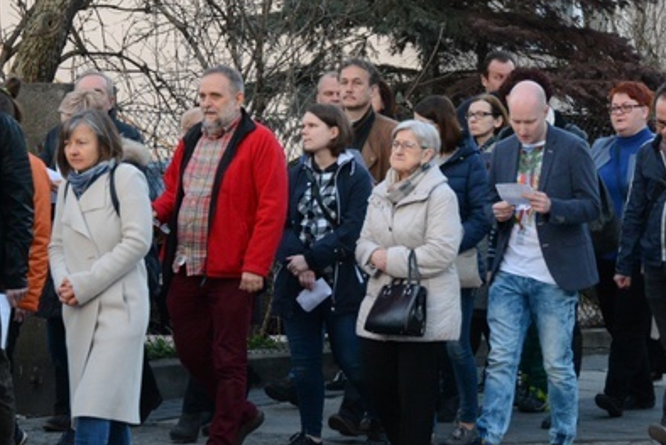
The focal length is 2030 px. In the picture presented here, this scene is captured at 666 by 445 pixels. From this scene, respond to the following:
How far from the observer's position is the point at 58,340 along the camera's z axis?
1117 centimetres

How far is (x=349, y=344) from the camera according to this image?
1093 cm

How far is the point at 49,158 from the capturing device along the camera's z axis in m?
11.3

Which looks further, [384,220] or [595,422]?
[595,422]

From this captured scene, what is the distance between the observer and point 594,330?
16793mm

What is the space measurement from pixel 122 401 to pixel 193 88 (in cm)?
703

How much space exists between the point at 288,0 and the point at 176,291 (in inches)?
266

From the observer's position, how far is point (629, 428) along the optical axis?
1215 centimetres

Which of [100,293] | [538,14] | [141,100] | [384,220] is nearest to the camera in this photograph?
[100,293]

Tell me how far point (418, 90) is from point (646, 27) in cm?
546

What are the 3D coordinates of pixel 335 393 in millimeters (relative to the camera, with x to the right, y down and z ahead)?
(17, 1164, 13814)

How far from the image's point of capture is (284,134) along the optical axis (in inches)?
591

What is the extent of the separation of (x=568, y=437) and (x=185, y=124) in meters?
3.41

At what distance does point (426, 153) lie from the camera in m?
9.92

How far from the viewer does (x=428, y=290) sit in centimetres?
980

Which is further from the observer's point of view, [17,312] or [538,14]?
[538,14]

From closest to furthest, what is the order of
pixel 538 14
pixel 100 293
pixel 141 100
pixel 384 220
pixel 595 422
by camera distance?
pixel 100 293
pixel 384 220
pixel 595 422
pixel 141 100
pixel 538 14

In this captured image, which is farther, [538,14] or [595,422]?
[538,14]

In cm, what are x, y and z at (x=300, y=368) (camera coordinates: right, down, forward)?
(-17, 77, 1073)

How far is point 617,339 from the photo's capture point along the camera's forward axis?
12.8 m

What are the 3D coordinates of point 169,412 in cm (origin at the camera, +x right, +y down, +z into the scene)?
(-102, 118, 1267)

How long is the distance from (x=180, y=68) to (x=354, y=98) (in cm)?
395

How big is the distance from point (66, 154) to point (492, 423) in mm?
2923
